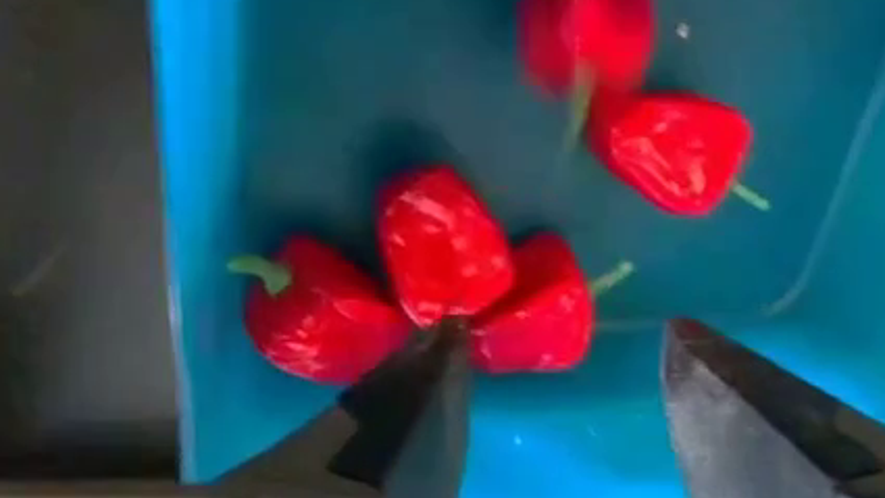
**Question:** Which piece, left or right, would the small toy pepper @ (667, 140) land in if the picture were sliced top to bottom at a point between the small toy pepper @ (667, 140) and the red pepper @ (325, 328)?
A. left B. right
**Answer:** B

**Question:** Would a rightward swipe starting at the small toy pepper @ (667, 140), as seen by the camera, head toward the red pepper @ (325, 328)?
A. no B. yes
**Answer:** A

